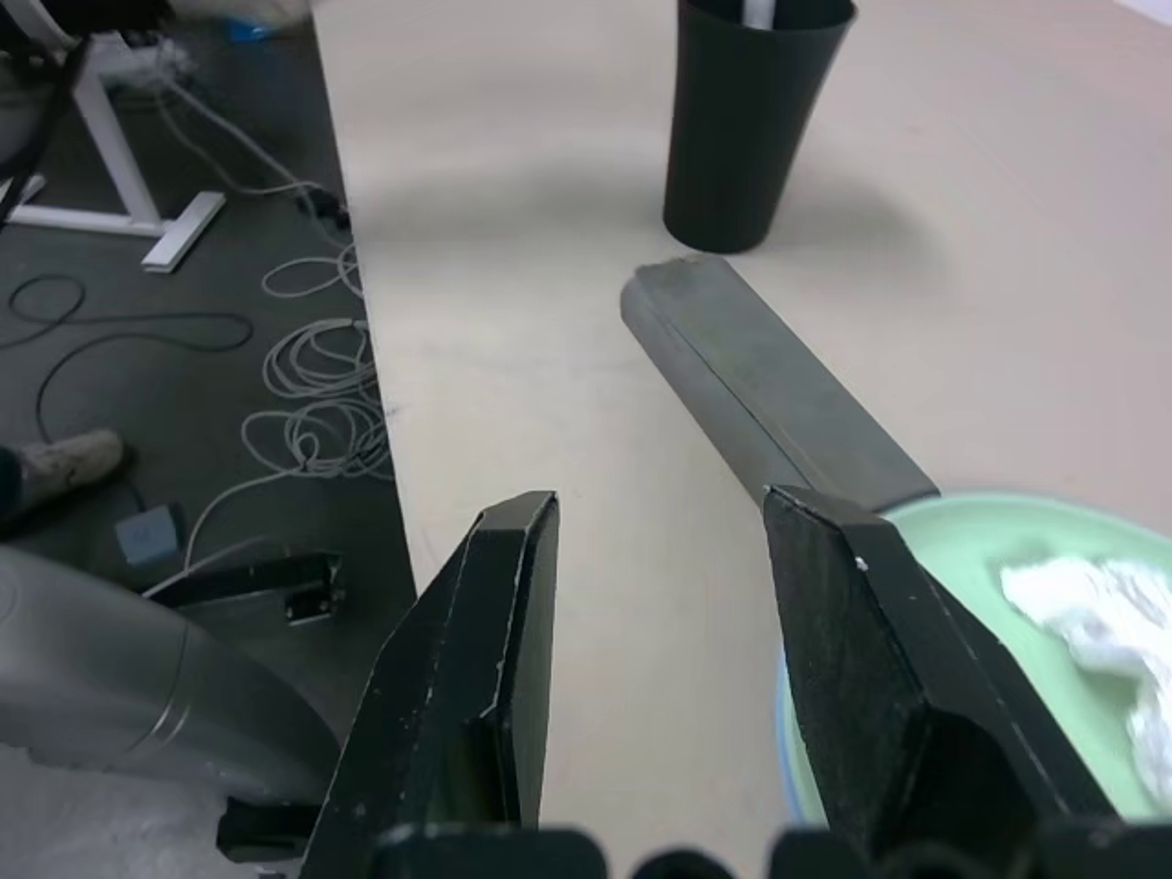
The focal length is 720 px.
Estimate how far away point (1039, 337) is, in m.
0.32
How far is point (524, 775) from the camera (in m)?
0.07
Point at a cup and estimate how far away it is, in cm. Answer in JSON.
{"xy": [748, 116], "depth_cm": 30.0}
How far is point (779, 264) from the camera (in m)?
0.34
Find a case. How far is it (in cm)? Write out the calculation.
Pixel: (770, 398)
Edges: (717, 446), (814, 355)
Size in pixels = √((814 - 717)² + (446 - 355)²) = 133 px
Physical size ≈ 5.1 cm
Depth = focal length × physical size / size in pixels = 720 × 5.1 / 133 = 27.6 cm
